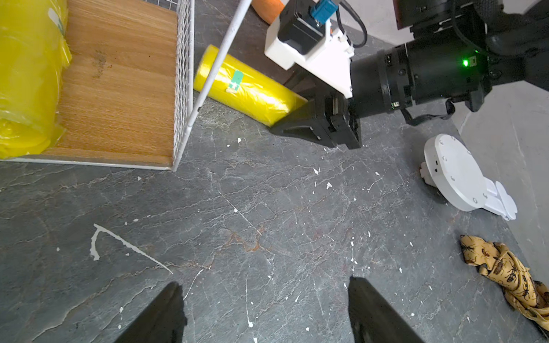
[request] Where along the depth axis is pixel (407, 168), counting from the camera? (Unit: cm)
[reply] The camera is 44.6 centimeters from pixel (407, 168).
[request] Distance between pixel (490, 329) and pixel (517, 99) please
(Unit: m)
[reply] Around 0.498 meters.
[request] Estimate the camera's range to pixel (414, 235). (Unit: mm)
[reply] Approximately 384 millimeters.
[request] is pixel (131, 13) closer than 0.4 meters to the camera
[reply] yes
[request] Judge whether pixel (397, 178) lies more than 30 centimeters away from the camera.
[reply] yes
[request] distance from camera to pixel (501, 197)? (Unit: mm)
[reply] The camera is 537 millimeters from pixel (501, 197).
